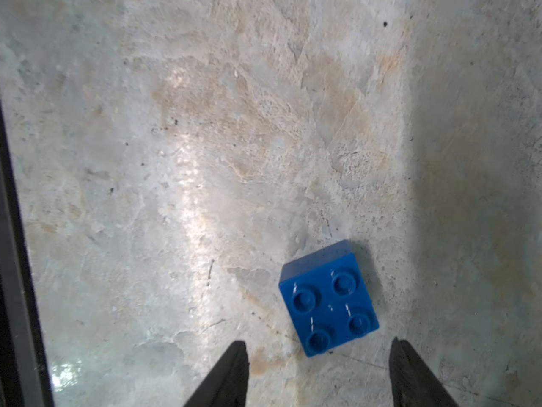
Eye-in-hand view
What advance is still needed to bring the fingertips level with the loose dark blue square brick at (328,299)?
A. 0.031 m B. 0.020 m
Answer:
B.
